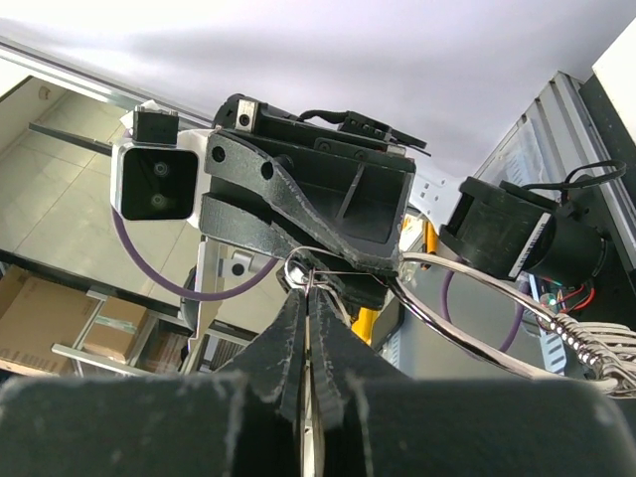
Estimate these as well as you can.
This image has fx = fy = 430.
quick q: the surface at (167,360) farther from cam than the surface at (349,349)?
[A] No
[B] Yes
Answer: [B]
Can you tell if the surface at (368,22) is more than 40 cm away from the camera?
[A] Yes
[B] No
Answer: [A]
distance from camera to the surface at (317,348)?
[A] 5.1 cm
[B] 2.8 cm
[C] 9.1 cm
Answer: [C]
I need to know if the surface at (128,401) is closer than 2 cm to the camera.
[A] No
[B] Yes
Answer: [A]
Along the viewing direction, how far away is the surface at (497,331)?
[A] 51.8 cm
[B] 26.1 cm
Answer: [A]
